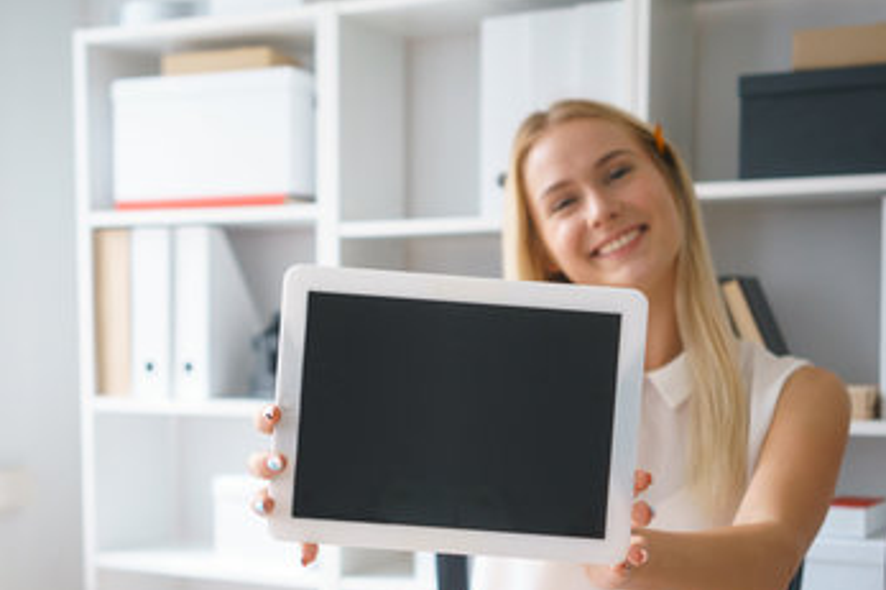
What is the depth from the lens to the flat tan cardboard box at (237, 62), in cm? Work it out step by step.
Edge pixels: (160, 67), (293, 57)
Real size across the view ≈ 26.7 cm
Apparent size = √((293 − 160)² + (67 − 57)²) = 133 px
Focal length ≈ 1280 px
Depth = focal length × real size / apparent size = 1280 × 26.7 / 133 = 257.0 cm
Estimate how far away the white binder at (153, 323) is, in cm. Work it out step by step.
Edge pixels: (150, 228), (150, 399)
Real size across the view ≈ 35.4 cm
Apparent size = 399 − 228 = 171 px
Depth = focal length × real size / apparent size = 1280 × 35.4 / 171 = 265.0 cm
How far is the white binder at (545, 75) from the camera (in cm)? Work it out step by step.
Edge pixels: (499, 16), (499, 218)
Real size across the view ≈ 35.8 cm
Apparent size = 218 − 16 = 202 px
Depth = focal length × real size / apparent size = 1280 × 35.8 / 202 = 226.9 cm
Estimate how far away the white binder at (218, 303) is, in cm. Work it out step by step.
Edge pixels: (218, 228), (218, 398)
Real size across the view ≈ 34.8 cm
Apparent size = 398 − 228 = 170 px
Depth = focal length × real size / apparent size = 1280 × 34.8 / 170 = 262.0 cm
